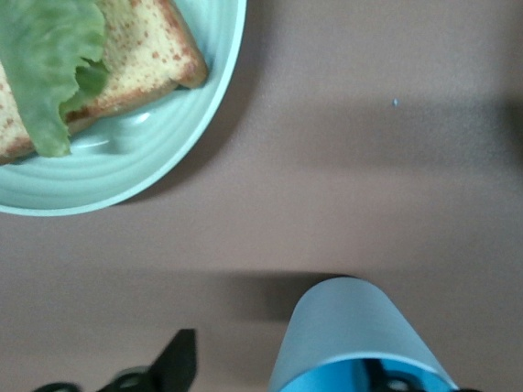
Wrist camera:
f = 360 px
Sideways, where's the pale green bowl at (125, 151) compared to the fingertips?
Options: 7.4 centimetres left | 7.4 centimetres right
7.4 centimetres left
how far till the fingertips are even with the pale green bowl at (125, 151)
1.9 centimetres
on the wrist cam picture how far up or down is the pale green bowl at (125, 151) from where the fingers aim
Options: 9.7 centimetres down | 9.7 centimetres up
9.7 centimetres up
